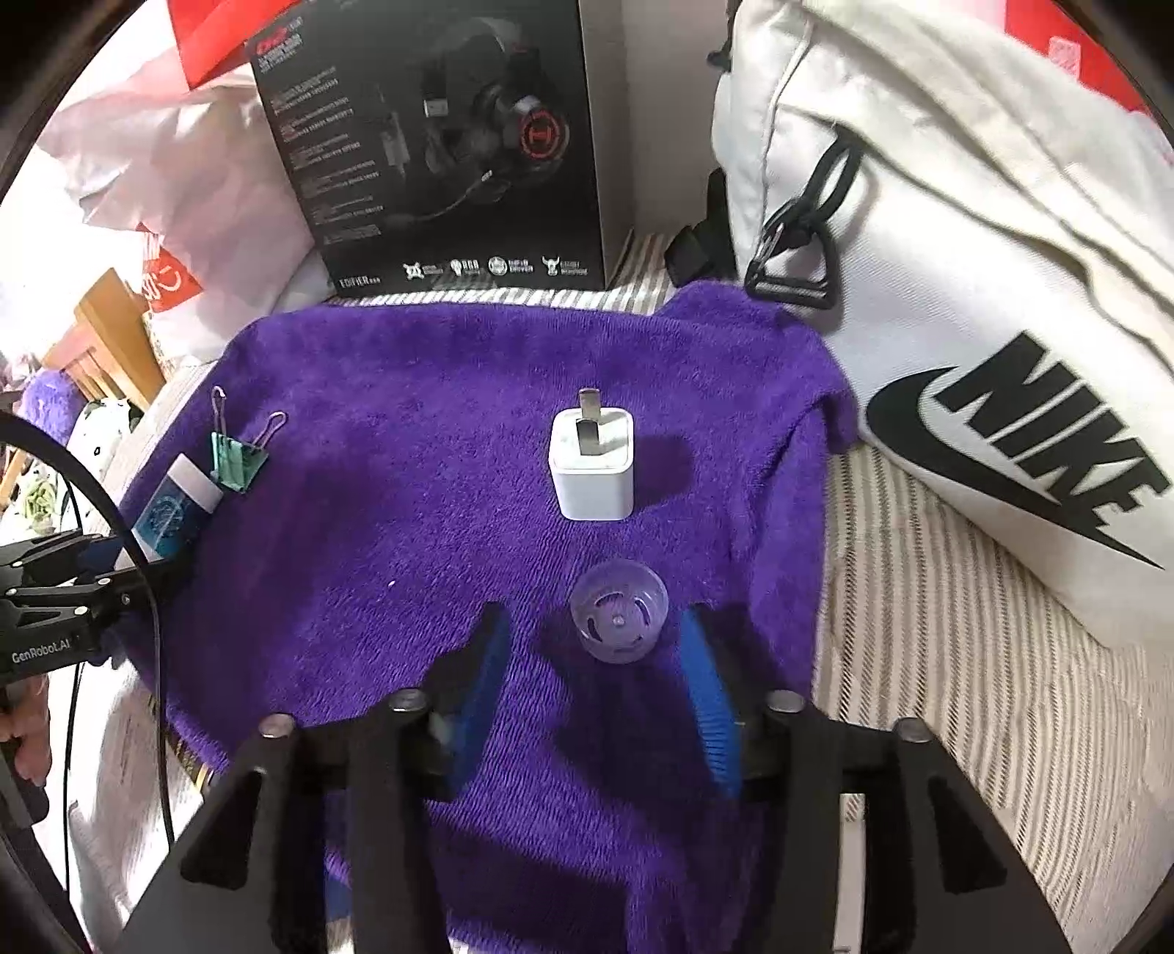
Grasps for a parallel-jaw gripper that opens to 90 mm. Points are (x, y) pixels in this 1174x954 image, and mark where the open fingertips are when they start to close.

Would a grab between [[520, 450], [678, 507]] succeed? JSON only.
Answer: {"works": true}

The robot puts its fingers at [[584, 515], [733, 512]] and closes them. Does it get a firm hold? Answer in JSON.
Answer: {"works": false, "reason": "finger_hits_object"}

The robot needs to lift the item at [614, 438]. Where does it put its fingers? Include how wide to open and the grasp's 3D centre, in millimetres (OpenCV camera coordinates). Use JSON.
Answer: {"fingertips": [[526, 476], [666, 470]], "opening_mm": 49, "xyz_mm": [0, -9, 155]}

